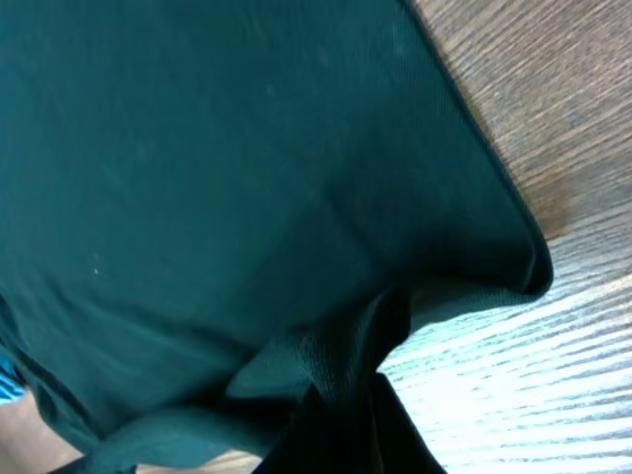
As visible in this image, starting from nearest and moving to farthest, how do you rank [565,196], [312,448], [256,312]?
1. [312,448]
2. [565,196]
3. [256,312]

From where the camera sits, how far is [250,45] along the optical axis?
171 millimetres

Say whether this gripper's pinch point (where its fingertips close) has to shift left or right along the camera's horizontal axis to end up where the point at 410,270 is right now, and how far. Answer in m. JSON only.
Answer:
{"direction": "right", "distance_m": 0.031}

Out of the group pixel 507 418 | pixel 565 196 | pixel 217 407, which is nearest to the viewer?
pixel 565 196

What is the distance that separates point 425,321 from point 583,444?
0.249ft

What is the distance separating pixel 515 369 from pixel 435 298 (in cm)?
4.3

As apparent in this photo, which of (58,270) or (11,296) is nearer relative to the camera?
(58,270)

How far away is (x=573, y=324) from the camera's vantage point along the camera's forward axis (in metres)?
0.14

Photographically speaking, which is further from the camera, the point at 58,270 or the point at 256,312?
the point at 58,270

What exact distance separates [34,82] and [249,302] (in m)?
0.19

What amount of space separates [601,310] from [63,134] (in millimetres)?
307

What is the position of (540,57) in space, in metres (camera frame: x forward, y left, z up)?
(0.118, -0.065, 0.052)

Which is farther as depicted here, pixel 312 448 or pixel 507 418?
pixel 507 418

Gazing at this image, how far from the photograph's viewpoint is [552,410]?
6.29 inches

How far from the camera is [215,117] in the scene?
20.0 cm

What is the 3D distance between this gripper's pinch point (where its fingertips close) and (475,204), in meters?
0.08

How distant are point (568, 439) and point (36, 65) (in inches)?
13.40

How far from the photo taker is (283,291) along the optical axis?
0.22 meters

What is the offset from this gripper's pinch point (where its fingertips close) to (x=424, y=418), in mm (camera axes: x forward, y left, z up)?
(106, -45, -52)

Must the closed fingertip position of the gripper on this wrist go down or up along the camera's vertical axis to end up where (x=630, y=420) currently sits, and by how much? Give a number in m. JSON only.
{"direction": "down", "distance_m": 0.031}

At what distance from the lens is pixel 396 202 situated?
162 mm

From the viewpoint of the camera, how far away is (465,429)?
18.9 cm

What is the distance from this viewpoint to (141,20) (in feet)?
0.66

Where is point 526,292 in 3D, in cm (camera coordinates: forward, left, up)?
(14.6, -7.4, -2.0)

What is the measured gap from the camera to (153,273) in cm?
28.5

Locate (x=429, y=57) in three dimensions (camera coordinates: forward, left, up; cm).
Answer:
(13.5, -3.7, 5.8)

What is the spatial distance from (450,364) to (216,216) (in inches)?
5.36
